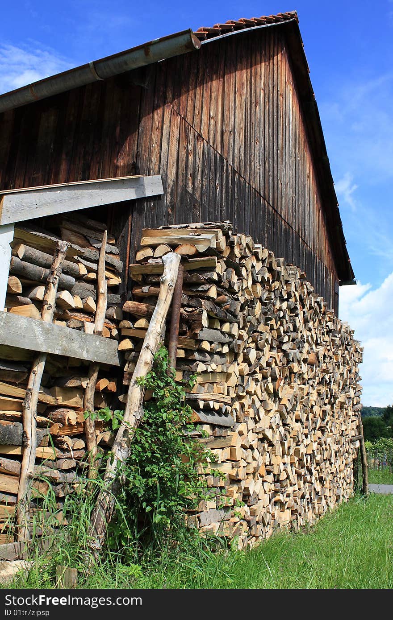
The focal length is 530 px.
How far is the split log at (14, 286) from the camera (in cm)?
425.0
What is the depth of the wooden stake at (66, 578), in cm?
334.4
